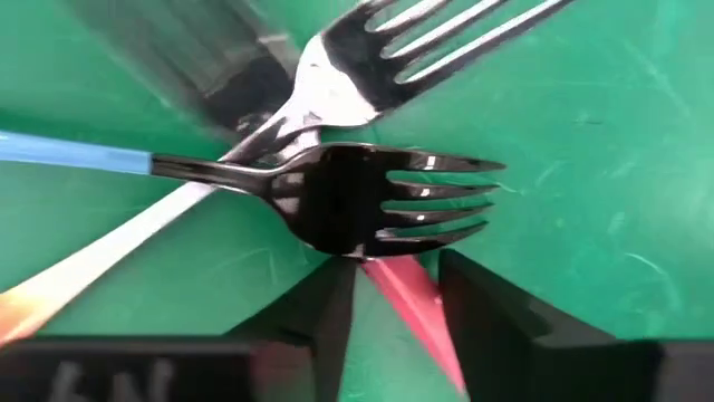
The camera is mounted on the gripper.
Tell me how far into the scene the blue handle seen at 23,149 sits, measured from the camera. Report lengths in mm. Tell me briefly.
Around 72 millimetres.
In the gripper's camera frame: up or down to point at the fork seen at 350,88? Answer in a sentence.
Shift up, then it points at the fork seen at 350,88.
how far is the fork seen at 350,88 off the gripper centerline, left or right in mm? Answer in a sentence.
I'd say 13 millimetres to the left.
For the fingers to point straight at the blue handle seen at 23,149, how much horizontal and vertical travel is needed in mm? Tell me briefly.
79 millimetres to the left and 40 millimetres up, roughly.
